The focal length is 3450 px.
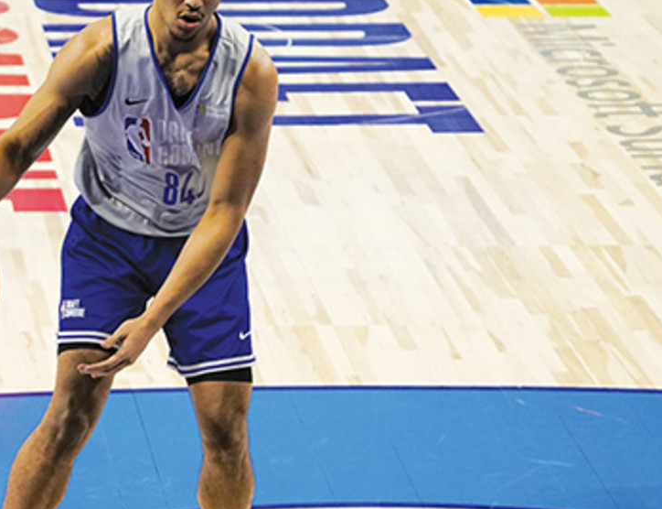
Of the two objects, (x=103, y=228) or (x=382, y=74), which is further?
(x=382, y=74)

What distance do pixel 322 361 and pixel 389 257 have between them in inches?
56.4

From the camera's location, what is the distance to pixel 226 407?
7090 mm

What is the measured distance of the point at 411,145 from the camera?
1315 cm

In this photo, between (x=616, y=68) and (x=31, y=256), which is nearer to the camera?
(x=31, y=256)

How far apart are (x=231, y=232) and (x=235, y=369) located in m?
0.37

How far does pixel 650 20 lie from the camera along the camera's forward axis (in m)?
16.0

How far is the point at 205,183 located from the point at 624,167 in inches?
236

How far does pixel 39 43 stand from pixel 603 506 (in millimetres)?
6504

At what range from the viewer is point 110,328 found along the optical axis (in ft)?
23.0

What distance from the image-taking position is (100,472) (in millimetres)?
8820

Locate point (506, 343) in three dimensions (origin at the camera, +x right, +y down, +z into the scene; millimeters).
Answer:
(527, 268, 10377)

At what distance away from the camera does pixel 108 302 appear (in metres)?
7.06

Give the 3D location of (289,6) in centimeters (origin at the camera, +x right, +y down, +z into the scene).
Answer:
(-19, -115, 1602)

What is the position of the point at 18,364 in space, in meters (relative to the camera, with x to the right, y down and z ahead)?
(-0.90, 0.32, 9.92)

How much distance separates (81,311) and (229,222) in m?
0.38

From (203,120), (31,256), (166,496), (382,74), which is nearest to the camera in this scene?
(203,120)

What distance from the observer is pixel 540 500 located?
8748 mm

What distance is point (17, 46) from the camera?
48.0 feet

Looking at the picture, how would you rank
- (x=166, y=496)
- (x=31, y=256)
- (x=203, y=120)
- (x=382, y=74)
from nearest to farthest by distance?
1. (x=203, y=120)
2. (x=166, y=496)
3. (x=31, y=256)
4. (x=382, y=74)

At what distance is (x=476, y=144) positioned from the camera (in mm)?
13203

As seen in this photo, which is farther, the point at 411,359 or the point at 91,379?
the point at 411,359

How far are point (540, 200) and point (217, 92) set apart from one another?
5.56m
